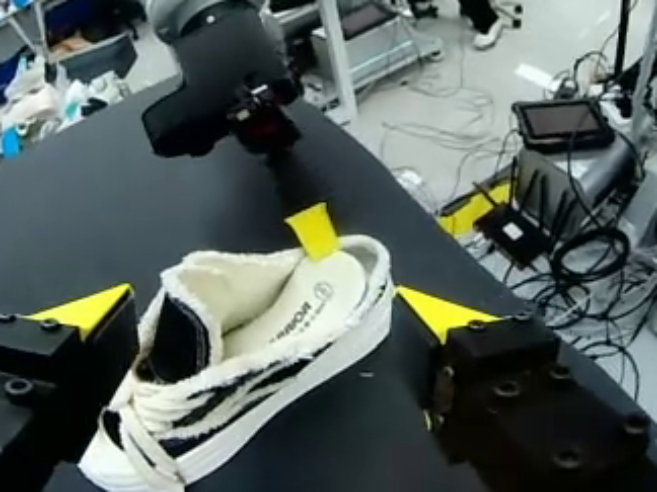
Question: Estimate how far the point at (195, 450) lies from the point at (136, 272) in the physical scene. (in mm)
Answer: 214 millimetres.

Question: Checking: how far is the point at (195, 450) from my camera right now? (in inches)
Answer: 9.2 inches.

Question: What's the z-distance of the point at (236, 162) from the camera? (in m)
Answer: 0.472 metres.

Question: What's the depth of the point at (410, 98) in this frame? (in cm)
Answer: 178.5 centimetres.

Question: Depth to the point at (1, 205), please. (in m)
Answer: 0.517 metres.

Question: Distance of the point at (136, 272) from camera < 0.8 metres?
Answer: Yes.

